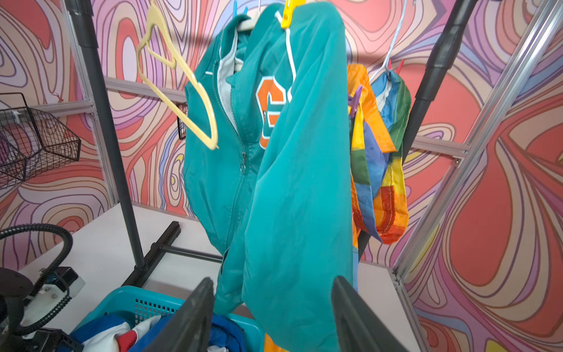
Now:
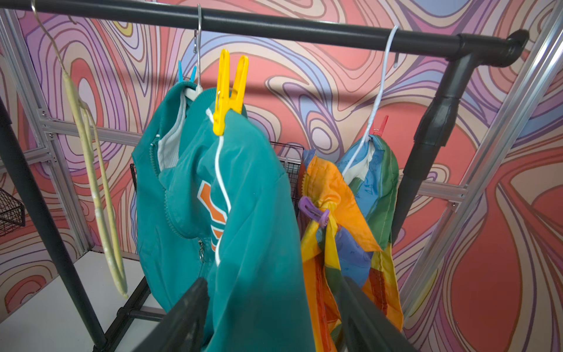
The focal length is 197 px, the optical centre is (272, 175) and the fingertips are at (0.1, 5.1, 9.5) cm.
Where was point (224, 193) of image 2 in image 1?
[291, 63]
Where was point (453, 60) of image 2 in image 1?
out of view
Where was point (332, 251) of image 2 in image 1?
[359, 132]
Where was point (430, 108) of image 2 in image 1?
[439, 37]
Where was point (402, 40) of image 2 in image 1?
out of view
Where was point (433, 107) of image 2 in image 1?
[443, 36]
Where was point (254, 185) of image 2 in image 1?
[321, 37]
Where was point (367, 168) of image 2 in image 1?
[384, 102]
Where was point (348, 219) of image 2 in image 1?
[370, 122]
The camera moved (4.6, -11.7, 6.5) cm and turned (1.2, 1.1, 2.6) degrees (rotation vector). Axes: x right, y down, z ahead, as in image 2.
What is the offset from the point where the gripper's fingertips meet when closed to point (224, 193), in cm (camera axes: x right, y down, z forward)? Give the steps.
In image 1: (291, 63)
Lens distortion: small, but non-square pixels can throw off triangulation
Estimated depth: about 14.4 cm
Right of the camera = (x - centre x) * depth / focal length = (224 - 272) * 14.4 / 197 = -3.5 cm
Down from the camera = (y - centre y) * depth / focal length = (193 - 175) * 14.4 / 197 = 1.3 cm
Offset = (right, down, depth) - fingertips = (-3.5, 1.3, 14.4) - (0.1, 5.1, 9.5) = (-3.6, -3.8, 4.9) cm
Would closing now pinch that exact spot? no
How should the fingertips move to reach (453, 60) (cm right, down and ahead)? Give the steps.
In image 1: out of view, so can't triangulate
Estimated depth: about 19.9 cm
Right of the camera: about 18.4 cm
Down from the camera: about -10.9 cm
Offset = (right, down, depth) - fingertips = (18.4, -10.9, 19.9) - (0.1, 5.1, 9.5) = (18.3, -16.0, 10.4) cm
Would closing now pinch that exact spot? no
